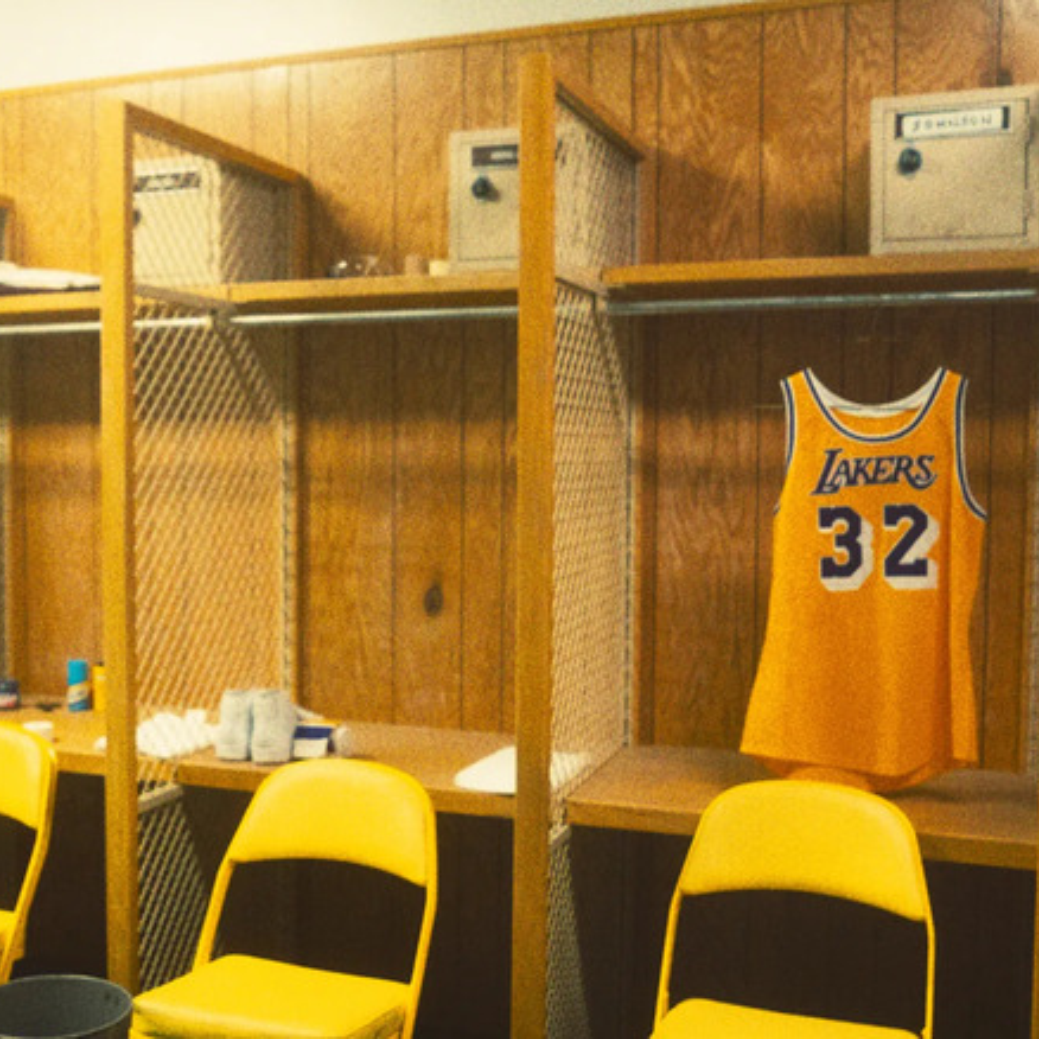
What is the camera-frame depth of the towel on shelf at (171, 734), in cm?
310.0
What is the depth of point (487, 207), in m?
2.89
